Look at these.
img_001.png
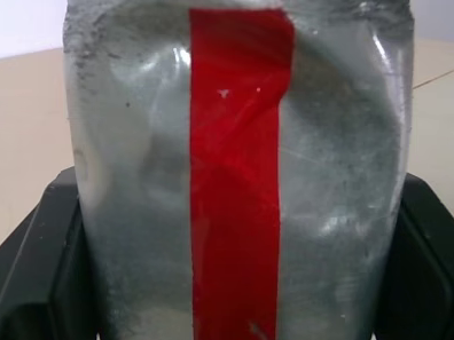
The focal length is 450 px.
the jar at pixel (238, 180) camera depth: 6 centimetres
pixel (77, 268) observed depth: 6 centimetres
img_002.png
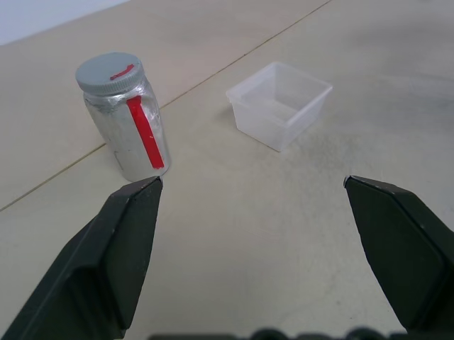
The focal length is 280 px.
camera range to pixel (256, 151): 29 centimetres
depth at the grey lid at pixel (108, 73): 20 centimetres
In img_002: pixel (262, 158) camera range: 28 centimetres
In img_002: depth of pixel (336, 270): 20 centimetres
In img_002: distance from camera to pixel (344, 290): 20 centimetres
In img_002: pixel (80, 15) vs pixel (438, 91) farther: pixel (80, 15)
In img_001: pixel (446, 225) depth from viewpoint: 7 centimetres
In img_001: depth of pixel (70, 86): 6 centimetres
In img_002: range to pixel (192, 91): 36 centimetres
